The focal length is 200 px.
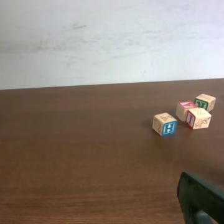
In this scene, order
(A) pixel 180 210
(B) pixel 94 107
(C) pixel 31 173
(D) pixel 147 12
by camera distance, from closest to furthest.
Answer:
1. (A) pixel 180 210
2. (C) pixel 31 173
3. (B) pixel 94 107
4. (D) pixel 147 12

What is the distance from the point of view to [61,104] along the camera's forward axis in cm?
51.3

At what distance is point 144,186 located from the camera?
302 mm

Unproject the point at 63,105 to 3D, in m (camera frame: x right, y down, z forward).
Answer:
(-0.127, -0.017, 0.510)

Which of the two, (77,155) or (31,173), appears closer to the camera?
(31,173)

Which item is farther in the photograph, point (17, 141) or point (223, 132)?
point (223, 132)

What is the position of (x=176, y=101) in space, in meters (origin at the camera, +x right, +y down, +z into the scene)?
(0.156, -0.027, 0.529)

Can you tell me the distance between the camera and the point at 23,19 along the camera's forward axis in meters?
0.505

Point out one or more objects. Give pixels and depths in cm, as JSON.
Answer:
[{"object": "white wall", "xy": [79, 43], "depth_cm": 55.3}]

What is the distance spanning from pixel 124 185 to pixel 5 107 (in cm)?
38.3

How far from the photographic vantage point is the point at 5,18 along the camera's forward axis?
19.61 inches

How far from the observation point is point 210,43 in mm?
593

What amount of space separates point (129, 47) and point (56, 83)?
0.240 m

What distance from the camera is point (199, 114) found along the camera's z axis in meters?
0.416

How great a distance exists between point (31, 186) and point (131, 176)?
15.4cm

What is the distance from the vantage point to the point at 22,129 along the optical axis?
1.370 feet

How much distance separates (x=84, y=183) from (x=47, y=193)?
0.057 metres

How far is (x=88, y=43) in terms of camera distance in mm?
556
